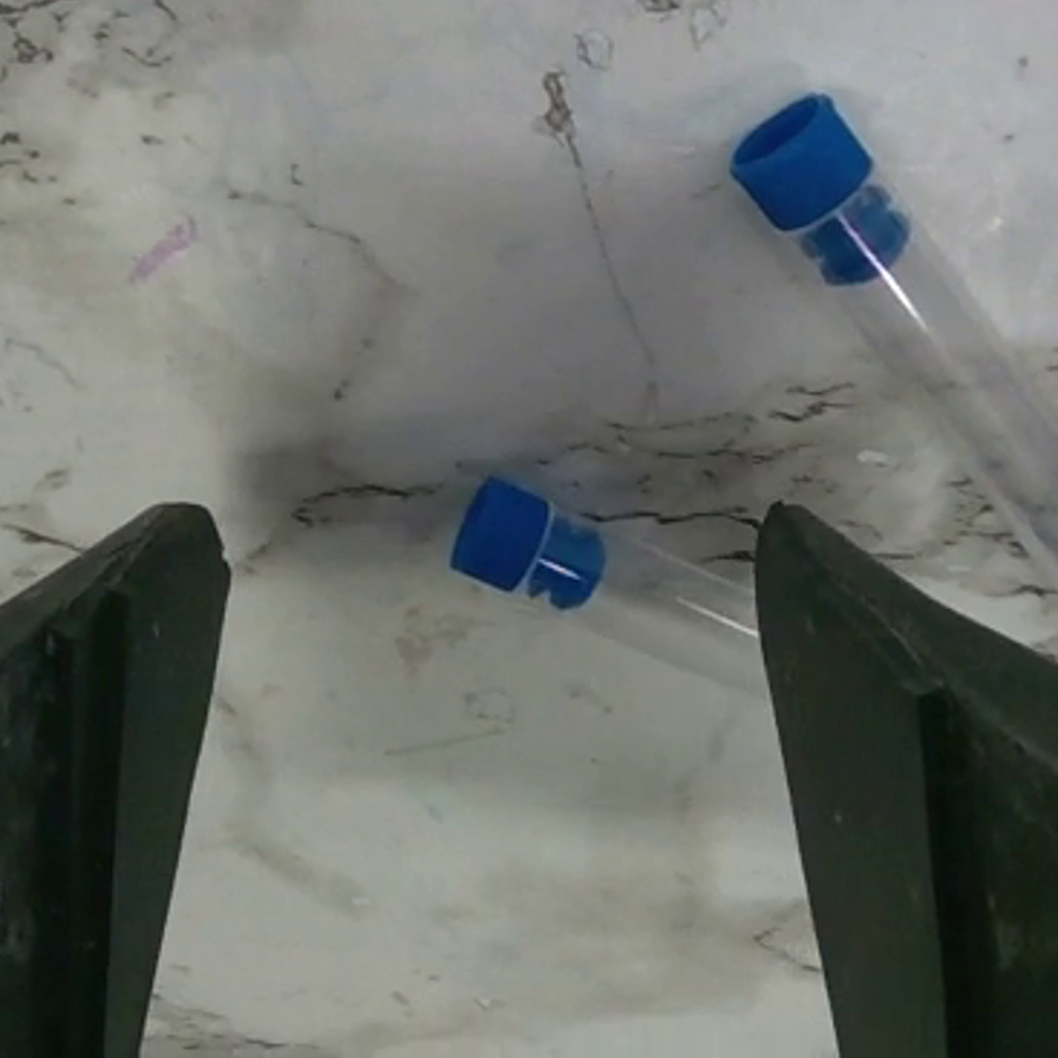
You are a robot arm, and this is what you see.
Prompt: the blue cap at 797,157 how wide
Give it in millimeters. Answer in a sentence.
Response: The blue cap at 797,157 measures 12 mm across.

